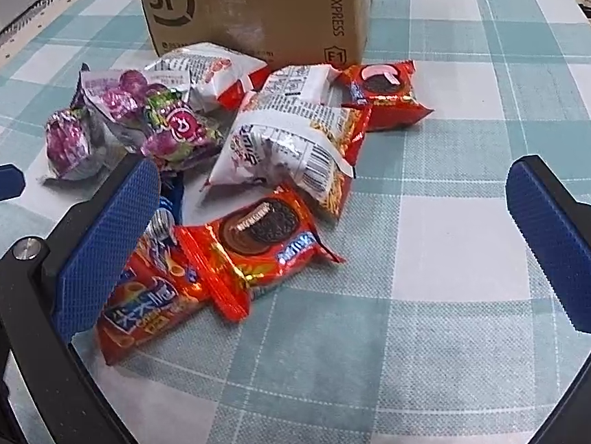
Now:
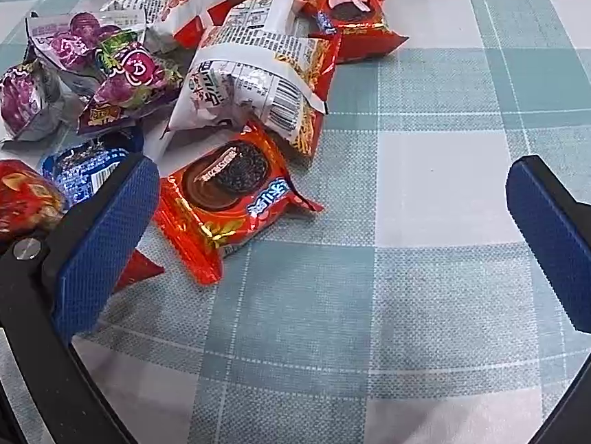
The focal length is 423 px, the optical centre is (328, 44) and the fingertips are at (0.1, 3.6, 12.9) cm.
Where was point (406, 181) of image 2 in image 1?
[424, 242]
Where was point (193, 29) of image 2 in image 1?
[234, 92]
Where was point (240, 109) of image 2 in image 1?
[275, 170]
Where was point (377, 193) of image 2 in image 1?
[397, 251]
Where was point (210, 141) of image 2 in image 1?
[246, 196]
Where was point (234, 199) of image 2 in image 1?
[265, 247]
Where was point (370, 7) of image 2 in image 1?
[399, 81]
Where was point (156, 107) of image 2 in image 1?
[197, 162]
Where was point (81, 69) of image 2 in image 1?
[130, 123]
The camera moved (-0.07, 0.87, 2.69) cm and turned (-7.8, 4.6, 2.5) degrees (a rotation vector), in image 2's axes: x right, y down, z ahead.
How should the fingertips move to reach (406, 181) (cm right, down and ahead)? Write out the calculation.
Same point in image 1: (424, 242)
Lens distortion: too large to triangulate
Depth ≈ 24.9 cm
Right of the camera ≈ 4.8 cm
Down from the camera ≈ 8.5 cm
Offset = (right, down, depth) - fingertips = (4.8, 8.5, 24.9) - (0.1, 3.6, 12.9) = (4.7, 4.9, 12.0) cm
Between the fingers? no
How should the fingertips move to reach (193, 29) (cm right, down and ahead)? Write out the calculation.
Same point in image 1: (234, 92)
Lens distortion: too large to triangulate
Depth ≈ 32.2 cm
Right of the camera ≈ -10.7 cm
Down from the camera ≈ -1.1 cm
Offset = (right, down, depth) - fingertips = (-10.7, -1.1, 32.2) - (0.1, 3.6, 12.9) = (-10.8, -4.7, 19.3) cm
Between the fingers? no
